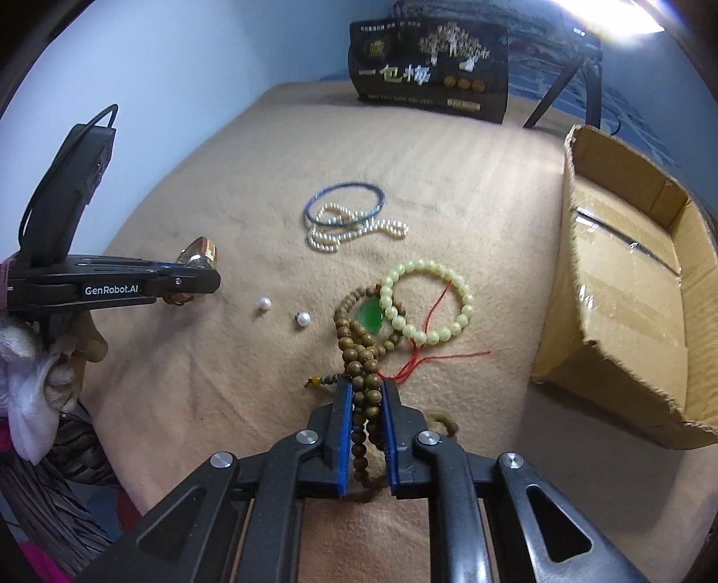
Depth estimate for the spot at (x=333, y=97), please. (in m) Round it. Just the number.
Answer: 0.39
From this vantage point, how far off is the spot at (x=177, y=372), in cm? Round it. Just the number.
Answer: 19
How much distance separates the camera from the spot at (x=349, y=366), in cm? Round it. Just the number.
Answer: 12
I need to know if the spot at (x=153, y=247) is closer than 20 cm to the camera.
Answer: Nope.
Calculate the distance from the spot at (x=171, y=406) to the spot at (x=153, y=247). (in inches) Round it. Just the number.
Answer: 9
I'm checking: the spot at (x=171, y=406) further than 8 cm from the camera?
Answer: Yep.
